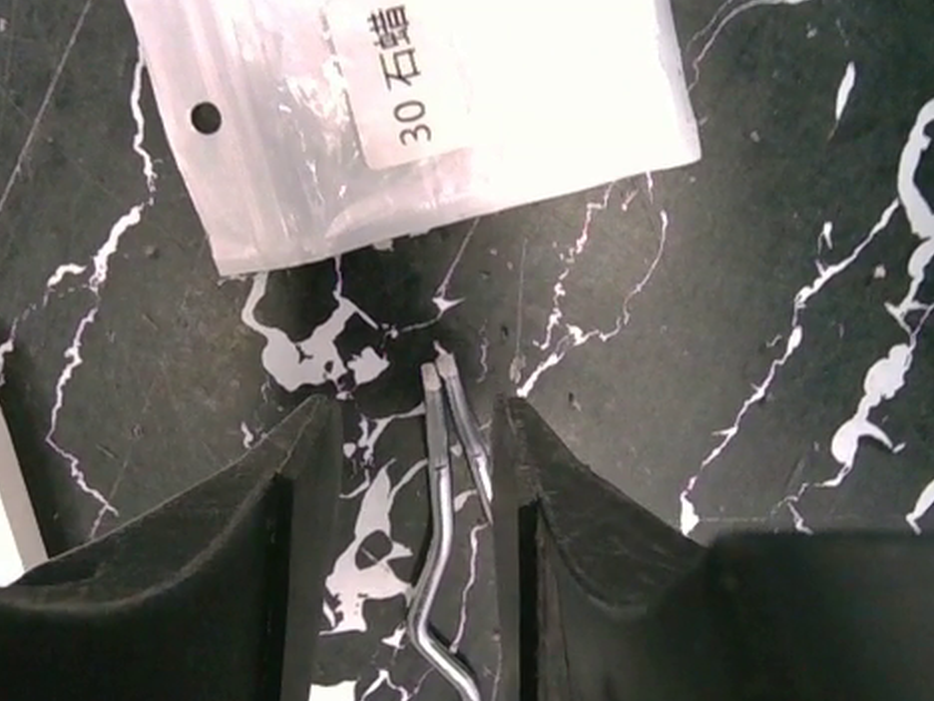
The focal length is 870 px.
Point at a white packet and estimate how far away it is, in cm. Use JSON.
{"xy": [416, 38], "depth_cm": 15.4}
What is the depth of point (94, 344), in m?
0.169
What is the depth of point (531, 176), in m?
0.163
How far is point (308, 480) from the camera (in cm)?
12.0
